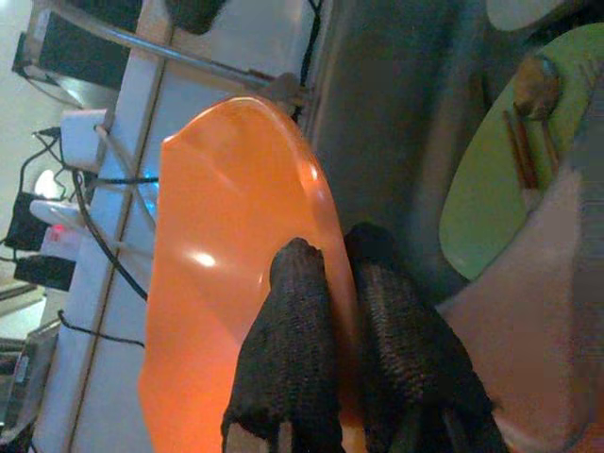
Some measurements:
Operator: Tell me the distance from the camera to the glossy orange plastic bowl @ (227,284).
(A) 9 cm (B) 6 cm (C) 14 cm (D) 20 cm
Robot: (D)
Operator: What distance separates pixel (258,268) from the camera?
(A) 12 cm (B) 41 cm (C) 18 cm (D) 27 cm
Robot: (C)
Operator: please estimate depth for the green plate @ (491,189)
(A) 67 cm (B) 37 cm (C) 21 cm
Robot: (B)
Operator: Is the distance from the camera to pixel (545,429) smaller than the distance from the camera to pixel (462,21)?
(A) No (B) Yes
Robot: (B)
